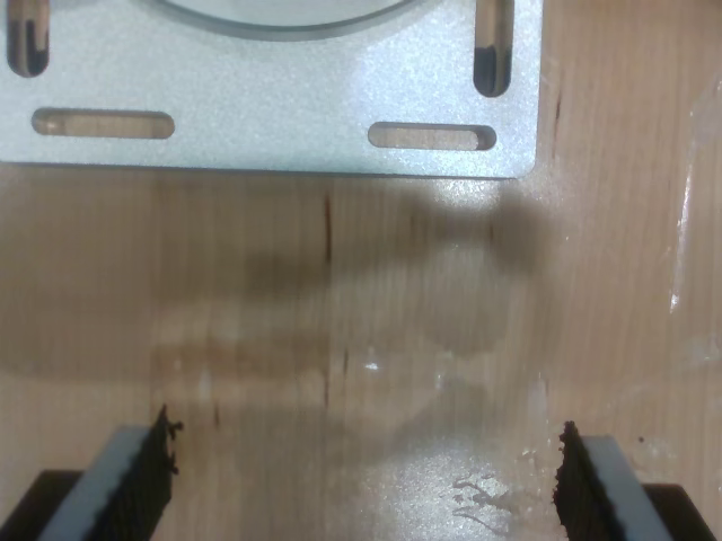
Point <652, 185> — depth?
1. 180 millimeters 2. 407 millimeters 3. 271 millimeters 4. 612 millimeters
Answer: 1
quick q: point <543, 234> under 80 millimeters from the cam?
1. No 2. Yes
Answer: 1
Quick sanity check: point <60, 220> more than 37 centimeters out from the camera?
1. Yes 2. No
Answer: 2
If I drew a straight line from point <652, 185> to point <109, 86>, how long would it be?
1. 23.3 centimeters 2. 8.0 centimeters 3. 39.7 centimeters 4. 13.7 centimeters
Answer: 4
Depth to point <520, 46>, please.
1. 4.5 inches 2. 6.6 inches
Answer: 2
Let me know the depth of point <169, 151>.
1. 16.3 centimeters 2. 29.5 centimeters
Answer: 1
